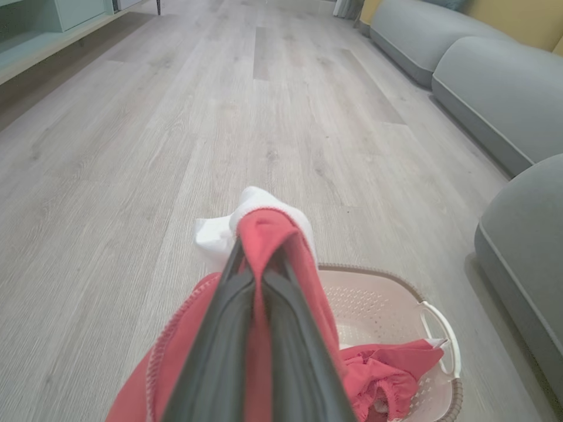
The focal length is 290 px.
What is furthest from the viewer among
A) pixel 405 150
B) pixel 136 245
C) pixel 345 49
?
pixel 345 49

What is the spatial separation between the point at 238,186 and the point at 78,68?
1.12m

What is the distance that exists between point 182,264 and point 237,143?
540 mm

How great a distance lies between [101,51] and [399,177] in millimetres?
1677

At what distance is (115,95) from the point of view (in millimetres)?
1146

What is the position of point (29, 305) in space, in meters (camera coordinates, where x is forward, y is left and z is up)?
(0.515, 0.484, -0.183)

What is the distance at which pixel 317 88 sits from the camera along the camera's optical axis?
5.116 ft

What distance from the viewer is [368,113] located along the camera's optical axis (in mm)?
1424

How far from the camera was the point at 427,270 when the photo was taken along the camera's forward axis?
74.7 centimetres

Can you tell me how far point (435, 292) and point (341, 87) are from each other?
4.248ft

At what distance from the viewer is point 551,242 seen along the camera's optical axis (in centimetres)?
54.1

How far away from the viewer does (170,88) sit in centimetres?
127.1

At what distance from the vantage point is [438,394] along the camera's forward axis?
40.9 cm

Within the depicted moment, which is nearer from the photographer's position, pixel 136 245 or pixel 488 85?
pixel 136 245

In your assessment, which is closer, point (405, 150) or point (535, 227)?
point (535, 227)

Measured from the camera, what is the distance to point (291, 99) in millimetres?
1396

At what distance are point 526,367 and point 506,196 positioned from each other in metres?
0.36

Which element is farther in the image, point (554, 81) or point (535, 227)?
point (554, 81)

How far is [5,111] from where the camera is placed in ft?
3.10

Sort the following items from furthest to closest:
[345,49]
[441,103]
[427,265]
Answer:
[345,49] > [441,103] > [427,265]

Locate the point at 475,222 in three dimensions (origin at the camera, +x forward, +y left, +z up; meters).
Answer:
(0.926, -0.611, -0.036)

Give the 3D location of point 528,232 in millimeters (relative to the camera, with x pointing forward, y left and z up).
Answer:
(588, -496, -44)

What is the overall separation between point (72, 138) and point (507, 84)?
1.67 m
